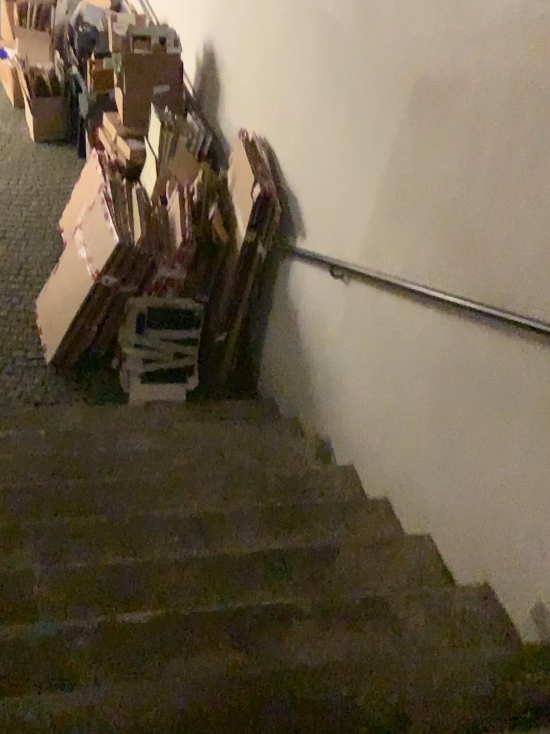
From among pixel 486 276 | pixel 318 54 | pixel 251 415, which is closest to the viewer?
pixel 486 276

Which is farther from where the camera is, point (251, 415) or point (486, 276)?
point (251, 415)

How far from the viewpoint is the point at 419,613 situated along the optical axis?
8.80ft

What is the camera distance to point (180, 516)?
331cm

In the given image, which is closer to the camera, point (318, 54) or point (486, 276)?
point (486, 276)

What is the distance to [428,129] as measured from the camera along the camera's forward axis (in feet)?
9.82

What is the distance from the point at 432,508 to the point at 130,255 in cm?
233

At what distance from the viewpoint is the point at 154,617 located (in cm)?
256

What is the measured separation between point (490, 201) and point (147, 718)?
172cm

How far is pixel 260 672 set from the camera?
7.53 feet

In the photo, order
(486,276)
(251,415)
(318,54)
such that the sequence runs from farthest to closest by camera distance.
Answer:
(251,415) → (318,54) → (486,276)

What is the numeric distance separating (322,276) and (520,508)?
1.64 meters

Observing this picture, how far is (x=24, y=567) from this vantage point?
2827mm

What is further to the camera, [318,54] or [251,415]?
[251,415]

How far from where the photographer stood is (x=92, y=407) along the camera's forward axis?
455 centimetres

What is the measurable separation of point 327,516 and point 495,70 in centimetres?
170

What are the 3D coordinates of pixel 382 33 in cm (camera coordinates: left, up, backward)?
(-38, 119, -324)

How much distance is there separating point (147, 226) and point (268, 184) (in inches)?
29.6

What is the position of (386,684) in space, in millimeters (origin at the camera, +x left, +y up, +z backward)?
(-282, -807, -2264)

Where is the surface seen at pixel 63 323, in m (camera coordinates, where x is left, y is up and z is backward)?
(1.13, 0.23, -4.71)

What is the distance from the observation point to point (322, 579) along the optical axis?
290 centimetres

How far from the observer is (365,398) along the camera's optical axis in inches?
141

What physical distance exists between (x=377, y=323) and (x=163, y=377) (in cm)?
160
